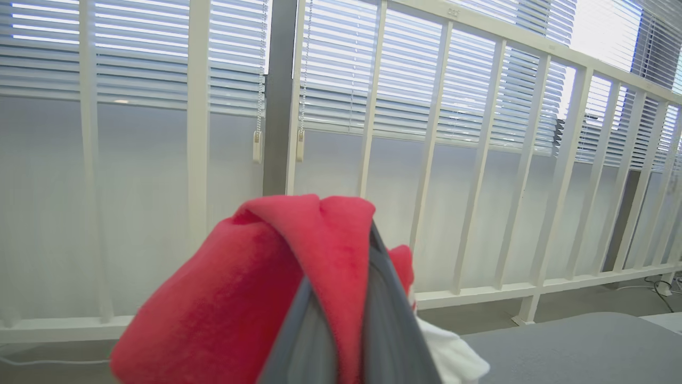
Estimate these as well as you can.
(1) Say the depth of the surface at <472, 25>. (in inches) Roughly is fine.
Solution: 29 inches.
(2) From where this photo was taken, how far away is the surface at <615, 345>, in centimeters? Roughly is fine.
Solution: 50 centimeters.
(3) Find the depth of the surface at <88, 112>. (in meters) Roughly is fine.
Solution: 0.49 meters.
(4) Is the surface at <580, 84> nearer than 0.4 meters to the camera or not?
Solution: Nope.
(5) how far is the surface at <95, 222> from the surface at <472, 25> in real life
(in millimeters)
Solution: 1066 millimeters.
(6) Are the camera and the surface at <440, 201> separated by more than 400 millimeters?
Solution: Yep.
